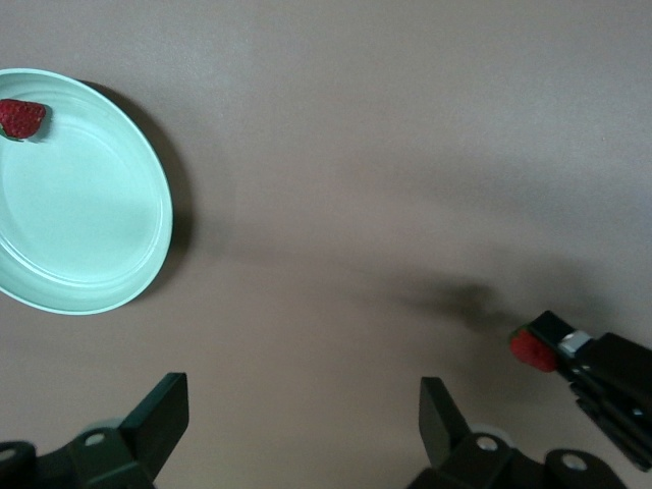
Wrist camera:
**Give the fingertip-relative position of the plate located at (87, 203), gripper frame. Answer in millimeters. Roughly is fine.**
left: 196 mm, up: 86 mm and forward: 176 mm

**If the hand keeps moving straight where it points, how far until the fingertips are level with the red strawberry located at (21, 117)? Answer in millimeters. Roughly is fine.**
approx. 146 mm

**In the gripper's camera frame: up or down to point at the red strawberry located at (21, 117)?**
up

